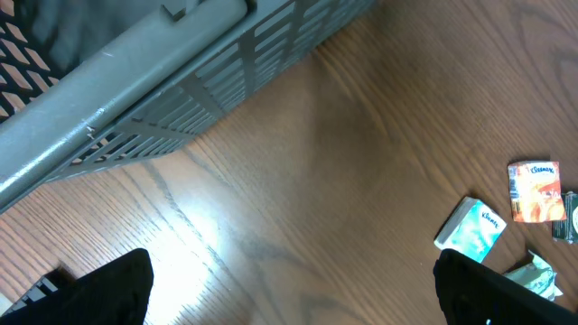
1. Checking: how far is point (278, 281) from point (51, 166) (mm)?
312
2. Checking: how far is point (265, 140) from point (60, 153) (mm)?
278
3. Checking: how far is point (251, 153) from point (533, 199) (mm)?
349
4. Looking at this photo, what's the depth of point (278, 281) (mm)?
355
